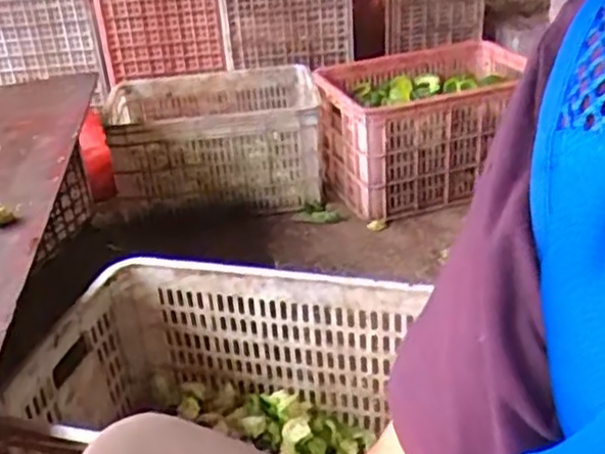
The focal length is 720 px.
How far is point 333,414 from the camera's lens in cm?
107.9

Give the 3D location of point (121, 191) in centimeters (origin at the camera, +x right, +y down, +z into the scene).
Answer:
(-41.5, -8.1, 163.3)

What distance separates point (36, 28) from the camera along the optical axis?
178.8cm

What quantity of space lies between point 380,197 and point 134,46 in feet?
2.421

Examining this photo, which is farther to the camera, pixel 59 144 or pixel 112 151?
pixel 112 151

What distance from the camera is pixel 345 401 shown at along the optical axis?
107.1 centimetres

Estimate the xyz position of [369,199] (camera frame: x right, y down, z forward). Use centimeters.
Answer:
(14.7, -6.0, 160.1)

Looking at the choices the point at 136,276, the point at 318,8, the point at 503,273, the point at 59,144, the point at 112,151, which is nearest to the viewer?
the point at 503,273

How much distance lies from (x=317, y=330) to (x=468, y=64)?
3.574 ft

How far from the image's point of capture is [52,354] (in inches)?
35.55

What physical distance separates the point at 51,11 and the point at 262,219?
29.52 inches

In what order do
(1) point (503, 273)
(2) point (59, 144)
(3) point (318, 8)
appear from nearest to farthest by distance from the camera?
(1) point (503, 273), (2) point (59, 144), (3) point (318, 8)

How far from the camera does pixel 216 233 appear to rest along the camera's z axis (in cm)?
165.9

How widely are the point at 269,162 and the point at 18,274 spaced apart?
2.683 feet

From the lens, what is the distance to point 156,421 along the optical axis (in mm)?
549

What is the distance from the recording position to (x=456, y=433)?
0.308 m

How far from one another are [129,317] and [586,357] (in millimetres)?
892

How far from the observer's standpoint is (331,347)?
40.48 inches

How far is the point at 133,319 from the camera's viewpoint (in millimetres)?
1066

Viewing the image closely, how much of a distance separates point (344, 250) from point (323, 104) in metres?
0.332

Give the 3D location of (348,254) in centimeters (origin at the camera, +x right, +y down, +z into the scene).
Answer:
(10.0, 5.9, 156.5)

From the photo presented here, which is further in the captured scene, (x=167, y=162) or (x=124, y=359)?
(x=167, y=162)

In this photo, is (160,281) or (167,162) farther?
(167,162)
